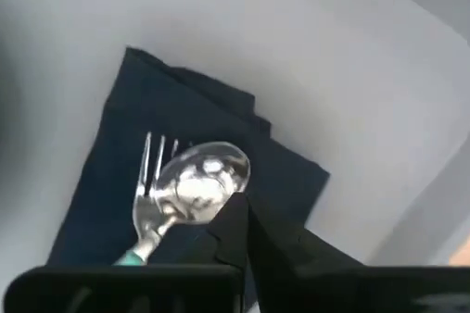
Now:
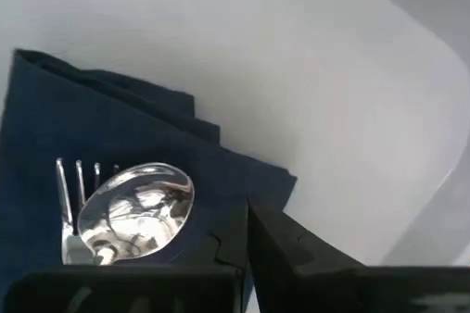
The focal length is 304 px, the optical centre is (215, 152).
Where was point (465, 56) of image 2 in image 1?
[468, 34]
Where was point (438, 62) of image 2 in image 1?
[442, 40]
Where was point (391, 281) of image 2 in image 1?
on the gripper
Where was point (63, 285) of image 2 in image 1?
on the gripper
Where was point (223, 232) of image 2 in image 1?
on the gripper
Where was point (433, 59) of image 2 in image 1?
[436, 38]
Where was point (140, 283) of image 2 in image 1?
on the gripper
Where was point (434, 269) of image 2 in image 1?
on the gripper
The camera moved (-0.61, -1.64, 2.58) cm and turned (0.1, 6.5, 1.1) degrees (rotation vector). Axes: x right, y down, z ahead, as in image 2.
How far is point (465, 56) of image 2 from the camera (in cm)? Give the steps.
In image 1: (468, 34)
Lens distortion: small
Without the rotation = (468, 34) rotated by (-0.1, -6.5, -1.1) degrees = (412, 40)
Disparity in x = 412 - 465 = -53 px
Pixels from centre = 412 - 215 = 197 px
Depth = (focal length * move right - pixels from centre * move ahead) / disparity = (304 * (-0.61) - 197 * 2.58) / (-53) = (-185.44 - 508.26) / (-53) = -693.7 / (-53) = 13.1 cm
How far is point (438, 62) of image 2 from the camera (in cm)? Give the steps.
In image 1: (442, 40)
Lens distortion: small
Without the rotation = (442, 40) rotated by (-0.1, -6.5, -1.1) degrees = (390, 45)
Disparity in x = 390 - 438 = -48 px
Pixels from centre = 390 - 215 = 175 px
Depth = (focal length * move right - pixels from centre * move ahead) / disparity = (304 * (-0.61) - 175 * 2.58) / (-48) = (-185.44 - 451.5) / (-48) = -636.94 / (-48) = 13.3 cm
